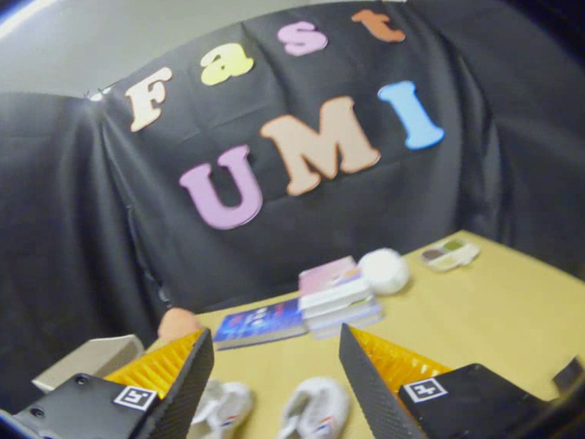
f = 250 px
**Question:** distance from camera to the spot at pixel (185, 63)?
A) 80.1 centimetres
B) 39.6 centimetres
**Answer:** A

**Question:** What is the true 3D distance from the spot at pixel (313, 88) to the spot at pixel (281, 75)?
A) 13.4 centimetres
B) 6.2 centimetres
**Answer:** A

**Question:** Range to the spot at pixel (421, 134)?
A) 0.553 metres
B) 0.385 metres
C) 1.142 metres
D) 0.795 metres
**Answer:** D

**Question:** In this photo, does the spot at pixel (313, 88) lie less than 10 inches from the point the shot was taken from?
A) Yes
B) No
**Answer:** B

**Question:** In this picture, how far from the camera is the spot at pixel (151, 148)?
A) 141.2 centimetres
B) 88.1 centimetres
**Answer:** B

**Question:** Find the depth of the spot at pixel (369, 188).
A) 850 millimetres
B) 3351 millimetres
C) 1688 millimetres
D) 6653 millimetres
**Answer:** A

